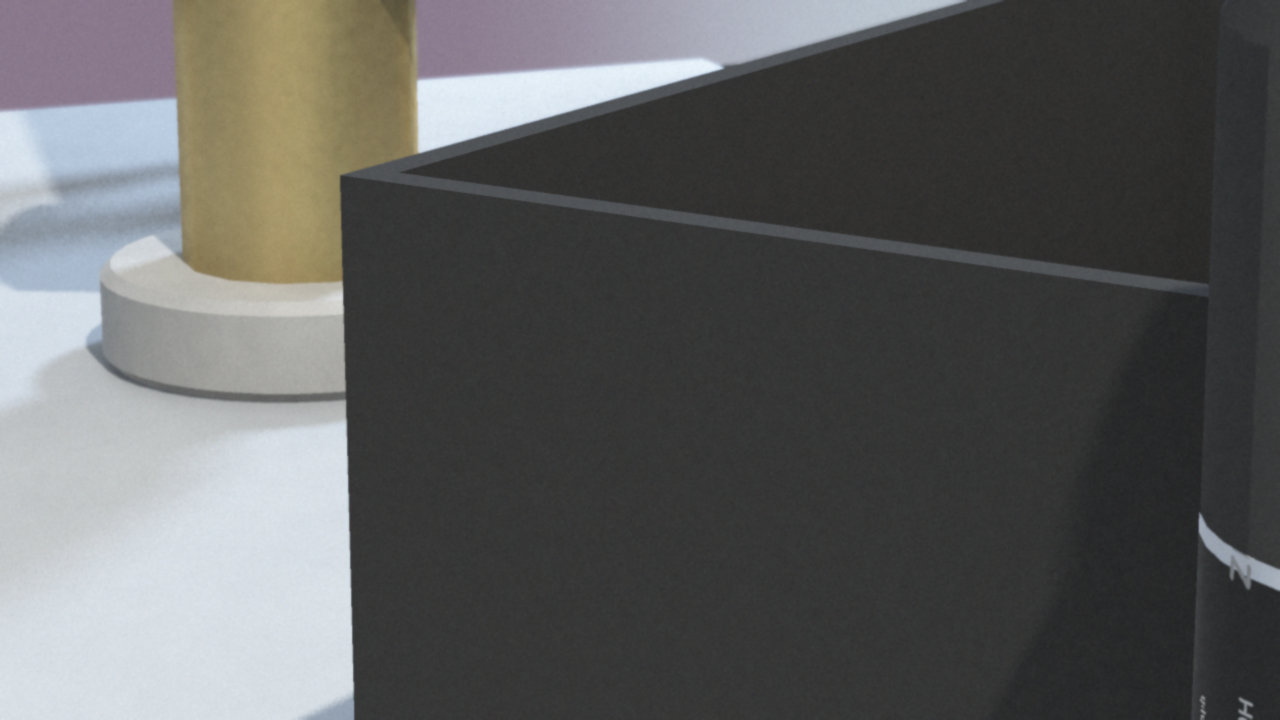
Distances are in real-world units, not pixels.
<question>how far apart the spot at (x=934, y=556) and the spot at (x=793, y=236)
A rough figure will do.</question>
<answer>66 mm</answer>
<question>What is the Euclidean distance between the spot at (x=859, y=597) and the spot at (x=39, y=482)? A rough figure will do.</question>
<answer>483 mm</answer>
<question>i need the depth for the spot at (x=859, y=597)
A rough figure will do.</question>
<answer>669 mm</answer>
